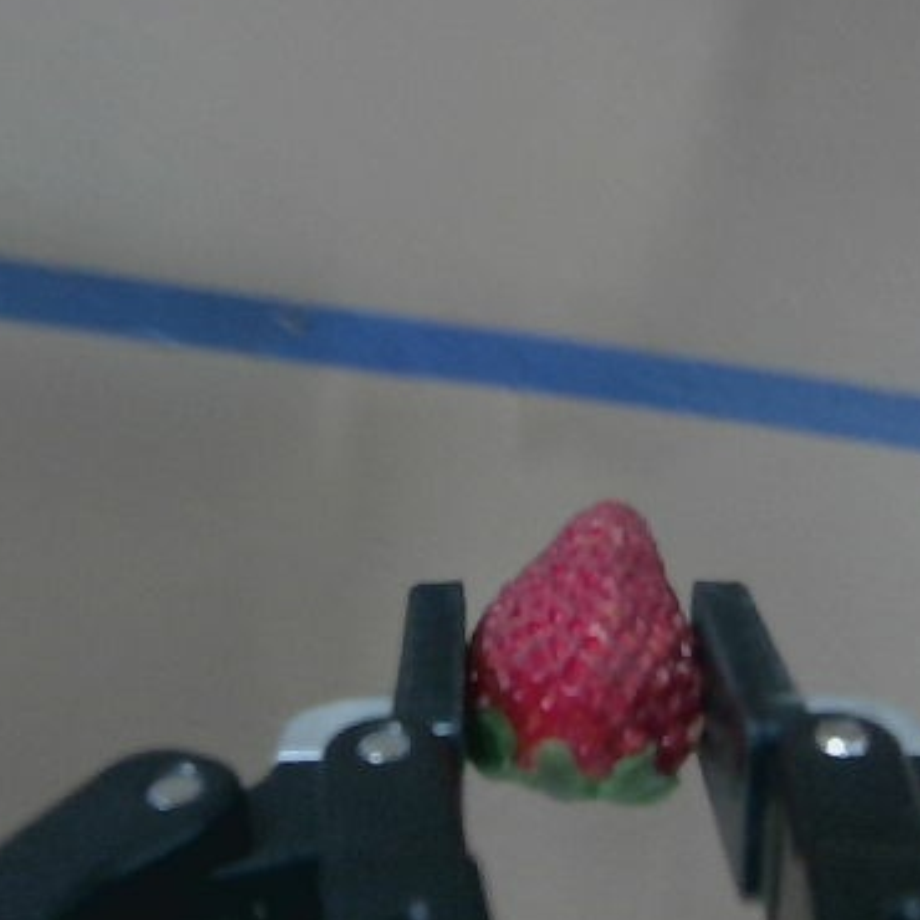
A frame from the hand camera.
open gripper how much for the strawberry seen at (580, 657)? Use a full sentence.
The estimated width of the strawberry seen at (580, 657) is 27 mm.
